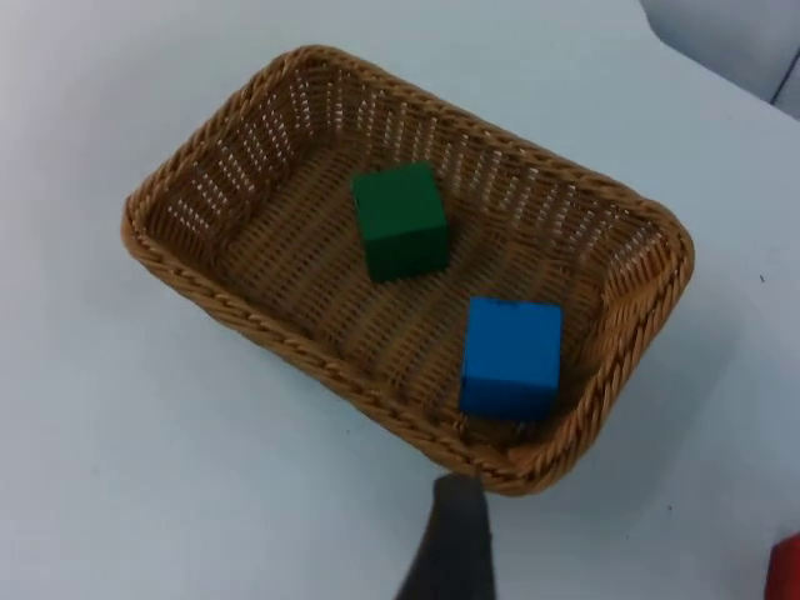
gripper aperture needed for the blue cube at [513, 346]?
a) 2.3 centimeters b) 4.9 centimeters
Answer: b
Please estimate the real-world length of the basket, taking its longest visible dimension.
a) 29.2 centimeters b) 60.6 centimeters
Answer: a
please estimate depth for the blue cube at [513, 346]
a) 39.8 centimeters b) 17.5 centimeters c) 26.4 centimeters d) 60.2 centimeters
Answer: a
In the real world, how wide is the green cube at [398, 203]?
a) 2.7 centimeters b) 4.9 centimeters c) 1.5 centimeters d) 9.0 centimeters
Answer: b
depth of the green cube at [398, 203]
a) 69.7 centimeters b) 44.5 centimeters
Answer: b
